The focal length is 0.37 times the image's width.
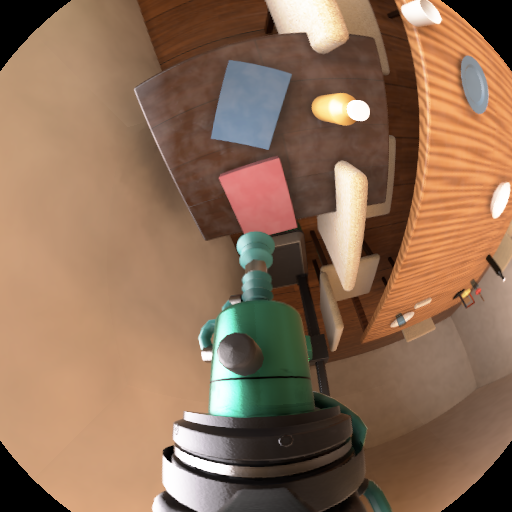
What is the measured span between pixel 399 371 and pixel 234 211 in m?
6.443

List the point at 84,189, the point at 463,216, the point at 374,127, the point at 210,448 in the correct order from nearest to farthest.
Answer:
1. the point at 210,448
2. the point at 84,189
3. the point at 374,127
4. the point at 463,216

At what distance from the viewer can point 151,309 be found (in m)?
0.512

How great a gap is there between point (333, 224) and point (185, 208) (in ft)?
2.239

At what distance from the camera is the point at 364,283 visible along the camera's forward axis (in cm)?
131.7

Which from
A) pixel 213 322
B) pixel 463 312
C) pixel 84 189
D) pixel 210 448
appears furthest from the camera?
pixel 463 312

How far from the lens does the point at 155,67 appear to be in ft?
1.940

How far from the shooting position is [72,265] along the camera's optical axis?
273mm

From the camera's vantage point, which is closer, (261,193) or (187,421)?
(187,421)

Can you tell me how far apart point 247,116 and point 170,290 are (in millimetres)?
602

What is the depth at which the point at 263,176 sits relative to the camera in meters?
0.450

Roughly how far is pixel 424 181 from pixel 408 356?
630.1 centimetres

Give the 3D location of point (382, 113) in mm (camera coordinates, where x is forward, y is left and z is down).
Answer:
(329, -342, -385)

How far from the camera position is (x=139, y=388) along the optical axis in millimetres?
352

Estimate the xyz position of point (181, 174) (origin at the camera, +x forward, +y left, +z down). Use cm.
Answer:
(46.1, 20.4, -22.3)

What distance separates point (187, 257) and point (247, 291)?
2.579ft

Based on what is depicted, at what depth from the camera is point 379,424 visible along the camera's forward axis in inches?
113.86

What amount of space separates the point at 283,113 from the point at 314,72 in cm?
14.0

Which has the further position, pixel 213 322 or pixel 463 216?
pixel 463 216

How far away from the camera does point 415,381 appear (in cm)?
328.9

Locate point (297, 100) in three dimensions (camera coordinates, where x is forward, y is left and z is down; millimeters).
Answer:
(337, -98, -368)

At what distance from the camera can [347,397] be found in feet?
12.618
